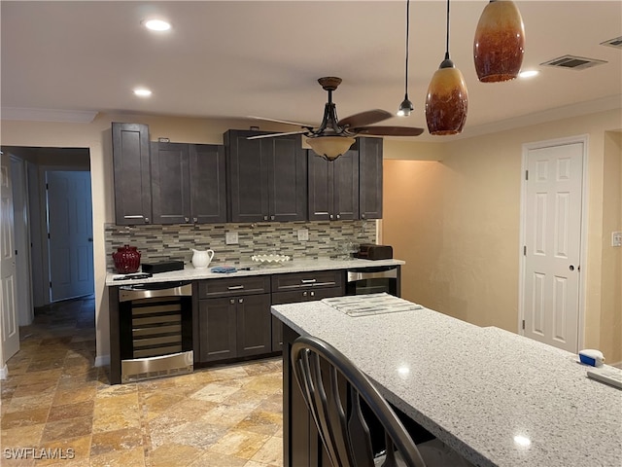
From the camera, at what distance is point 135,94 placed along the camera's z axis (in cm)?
347

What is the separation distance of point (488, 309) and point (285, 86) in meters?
3.53

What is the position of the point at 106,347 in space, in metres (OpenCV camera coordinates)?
(-1.94, 1.08, 4.29)

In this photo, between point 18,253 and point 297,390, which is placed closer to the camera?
point 297,390

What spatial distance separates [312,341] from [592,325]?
3906 millimetres

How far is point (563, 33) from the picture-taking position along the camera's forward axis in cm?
231

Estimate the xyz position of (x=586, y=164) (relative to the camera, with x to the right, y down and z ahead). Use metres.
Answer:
(2.45, -0.61, 4.02)

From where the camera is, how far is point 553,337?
4.39 meters

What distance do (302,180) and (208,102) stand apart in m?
1.31

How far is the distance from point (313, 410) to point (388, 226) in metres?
5.58

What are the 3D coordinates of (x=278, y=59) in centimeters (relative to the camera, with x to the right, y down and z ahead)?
(-19, -102, 265)

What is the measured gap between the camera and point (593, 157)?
3.96 m

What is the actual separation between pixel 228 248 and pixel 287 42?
273 cm

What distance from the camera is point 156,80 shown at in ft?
10.0

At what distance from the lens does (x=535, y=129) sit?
14.8 ft

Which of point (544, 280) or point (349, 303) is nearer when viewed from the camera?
point (349, 303)

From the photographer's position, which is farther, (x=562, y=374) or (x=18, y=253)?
(x=18, y=253)

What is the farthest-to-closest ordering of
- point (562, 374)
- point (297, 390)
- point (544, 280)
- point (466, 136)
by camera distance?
point (466, 136) → point (544, 280) → point (297, 390) → point (562, 374)

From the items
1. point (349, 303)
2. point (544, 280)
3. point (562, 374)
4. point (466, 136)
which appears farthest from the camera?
point (466, 136)

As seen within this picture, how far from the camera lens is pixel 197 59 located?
8.65 feet

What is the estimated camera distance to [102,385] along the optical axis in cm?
376

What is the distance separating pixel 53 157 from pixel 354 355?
6.54m

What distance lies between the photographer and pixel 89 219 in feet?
25.0
